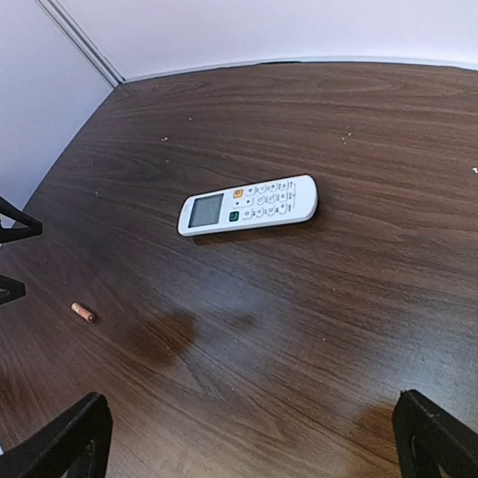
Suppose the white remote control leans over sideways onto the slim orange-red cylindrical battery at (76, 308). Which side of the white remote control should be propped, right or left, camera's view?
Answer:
left
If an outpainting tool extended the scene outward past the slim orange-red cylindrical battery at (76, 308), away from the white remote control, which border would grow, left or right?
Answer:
left
